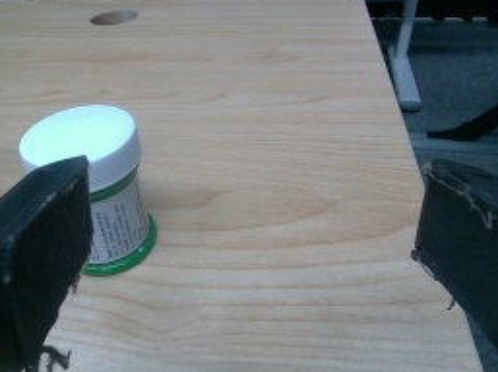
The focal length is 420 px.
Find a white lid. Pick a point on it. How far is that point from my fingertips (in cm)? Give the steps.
Where the fingertips would meet: at (245, 187), depth: about 11.2 cm
White lid: at (92, 130), depth: about 15.1 cm
Ahead = object depth - fingertip depth = 15.1 - 11.2 = 3.9 cm
Right of the fingertips: about -5.2 cm
Down from the fingertips: about -1.8 cm
Distance = sqrt(ahead^2 + right^2 + down^2) = sqrt(3.9^2 + (-5.2)^2 + (-1.8)^2) = 6.7 cm
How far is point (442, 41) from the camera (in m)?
1.855
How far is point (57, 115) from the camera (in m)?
0.161
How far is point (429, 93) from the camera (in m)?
1.490
